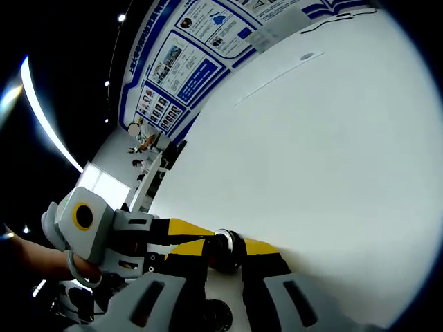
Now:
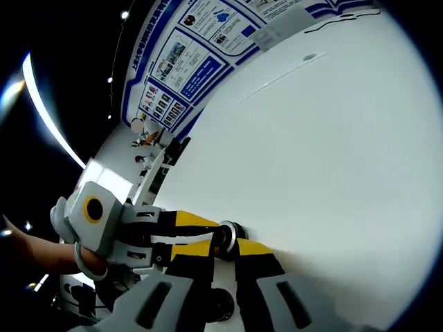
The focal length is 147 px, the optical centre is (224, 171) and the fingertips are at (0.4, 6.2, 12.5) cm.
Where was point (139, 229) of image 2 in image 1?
[131, 237]
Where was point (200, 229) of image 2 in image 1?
[194, 238]
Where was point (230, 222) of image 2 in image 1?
[227, 230]
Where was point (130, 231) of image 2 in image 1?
[122, 239]
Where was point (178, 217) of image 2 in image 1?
[171, 225]
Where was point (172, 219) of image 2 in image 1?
[164, 227]
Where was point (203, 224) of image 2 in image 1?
[197, 233]
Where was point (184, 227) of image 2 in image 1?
[177, 236]
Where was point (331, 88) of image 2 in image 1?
[329, 87]
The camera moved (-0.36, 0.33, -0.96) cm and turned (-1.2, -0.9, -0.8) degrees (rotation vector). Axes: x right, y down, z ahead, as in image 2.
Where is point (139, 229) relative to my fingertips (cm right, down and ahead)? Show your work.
Same point in image 1: (131, 237)
Lens distortion: too large to triangulate
Estimated depth ≈ 13.5 cm
Right of the camera ≈ -9.5 cm
Down from the camera ≈ 6.5 cm
From the fingertips = (right, down, depth) - fingertips = (-9.5, 6.5, 13.5) - (0.4, 6.2, 12.5) = (-9.9, 0.3, 1.0) cm
Is that point where the fingertips would close? no
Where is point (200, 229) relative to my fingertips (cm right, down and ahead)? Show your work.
Same point in image 1: (194, 238)
Lens distortion: small
Corrected for the turn = (194, 238) rotated by (1.2, 0.9, 0.8) degrees = (196, 234)
Disparity in y = 234 - 229 = 5 px, too small to triangulate
Estimated depth ≈ 13.9 cm
Right of the camera ≈ -2.4 cm
Down from the camera ≈ 6.0 cm
From the fingertips = (right, down, depth) - fingertips = (-2.4, 6.0, 13.9) - (0.4, 6.2, 12.5) = (-2.8, -0.2, 1.4) cm
Is that point where the fingertips would close? maybe
